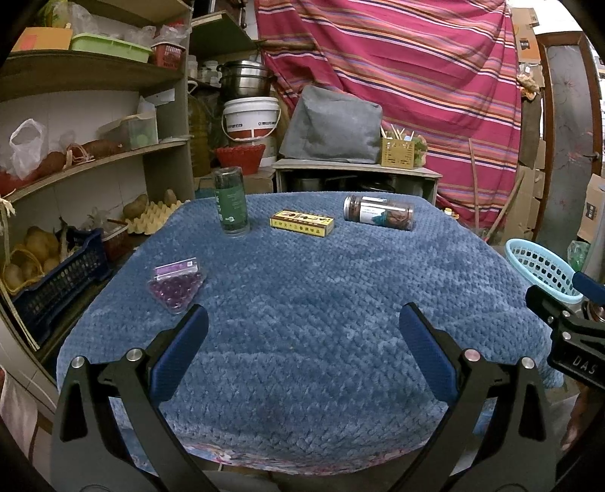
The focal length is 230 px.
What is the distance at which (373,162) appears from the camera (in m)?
1.004

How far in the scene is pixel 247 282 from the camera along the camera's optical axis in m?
0.308

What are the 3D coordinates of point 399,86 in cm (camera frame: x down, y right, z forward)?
(-90.7, 56.8, 106.1)

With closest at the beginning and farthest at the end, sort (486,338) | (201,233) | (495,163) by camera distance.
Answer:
(486,338) → (201,233) → (495,163)

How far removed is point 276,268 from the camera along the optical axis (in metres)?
0.340

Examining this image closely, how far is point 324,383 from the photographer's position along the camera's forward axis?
0.571ft

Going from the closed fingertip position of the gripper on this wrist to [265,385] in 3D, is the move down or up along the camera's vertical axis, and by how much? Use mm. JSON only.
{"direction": "down", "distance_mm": 90}

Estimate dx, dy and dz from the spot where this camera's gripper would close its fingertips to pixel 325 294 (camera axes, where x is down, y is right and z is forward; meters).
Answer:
(0.031, 0.029, 0.153)

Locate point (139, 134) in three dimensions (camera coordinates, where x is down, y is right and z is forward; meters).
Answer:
(-0.357, -0.548, 0.586)

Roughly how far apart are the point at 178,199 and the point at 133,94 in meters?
0.547

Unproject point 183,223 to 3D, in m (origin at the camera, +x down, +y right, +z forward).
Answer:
(-0.042, -0.274, 0.492)

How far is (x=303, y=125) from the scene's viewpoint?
3.422 ft

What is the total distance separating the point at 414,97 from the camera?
108.3 centimetres

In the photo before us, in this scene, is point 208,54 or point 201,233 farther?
point 208,54

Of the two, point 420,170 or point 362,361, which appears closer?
point 362,361

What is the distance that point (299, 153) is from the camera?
1.128m

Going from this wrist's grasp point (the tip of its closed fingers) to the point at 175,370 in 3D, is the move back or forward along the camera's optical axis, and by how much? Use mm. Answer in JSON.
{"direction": "back", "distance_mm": 62}

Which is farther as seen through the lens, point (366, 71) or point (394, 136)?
point (366, 71)

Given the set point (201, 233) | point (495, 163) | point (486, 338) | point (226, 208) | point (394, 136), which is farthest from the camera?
point (495, 163)

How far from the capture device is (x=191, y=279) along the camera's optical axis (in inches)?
11.69

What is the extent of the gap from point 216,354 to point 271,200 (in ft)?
1.480

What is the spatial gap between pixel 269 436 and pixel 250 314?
142mm

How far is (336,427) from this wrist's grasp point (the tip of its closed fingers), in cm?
11.3

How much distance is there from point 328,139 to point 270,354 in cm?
99.9

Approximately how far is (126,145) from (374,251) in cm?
78.6

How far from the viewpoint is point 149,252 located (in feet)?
1.244

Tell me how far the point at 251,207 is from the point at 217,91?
0.950m
